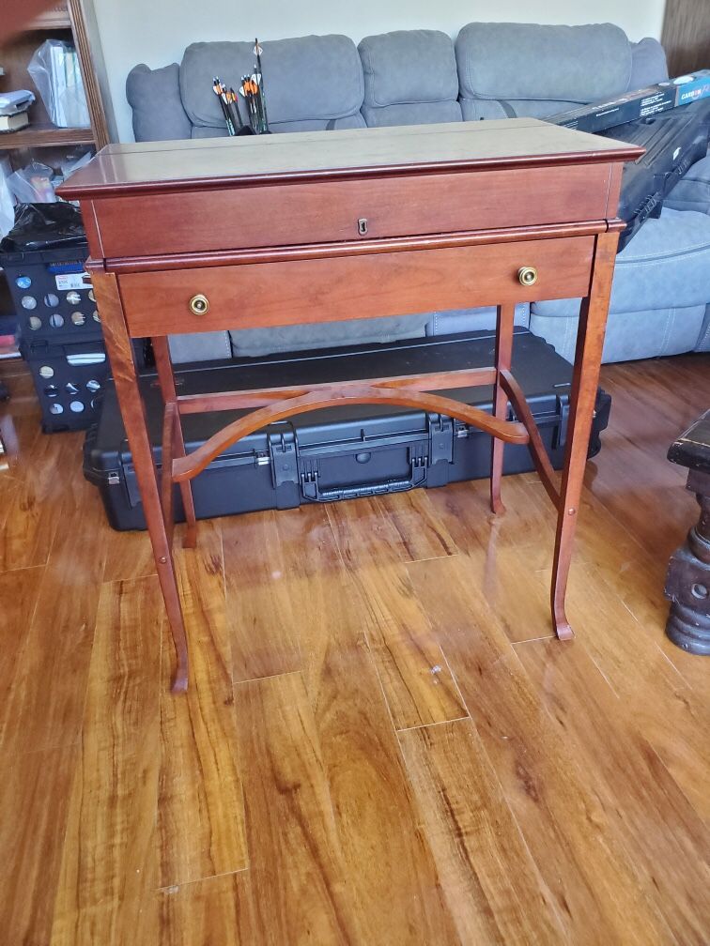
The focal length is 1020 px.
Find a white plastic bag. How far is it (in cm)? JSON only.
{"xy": [60, 83], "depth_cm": 302.2}
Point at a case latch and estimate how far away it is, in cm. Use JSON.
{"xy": [283, 458], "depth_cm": 243.8}
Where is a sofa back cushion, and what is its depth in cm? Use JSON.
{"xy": [287, 81], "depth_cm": 308.6}
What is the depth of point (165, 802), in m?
1.863
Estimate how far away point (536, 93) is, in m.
3.302
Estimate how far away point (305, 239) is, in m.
1.758
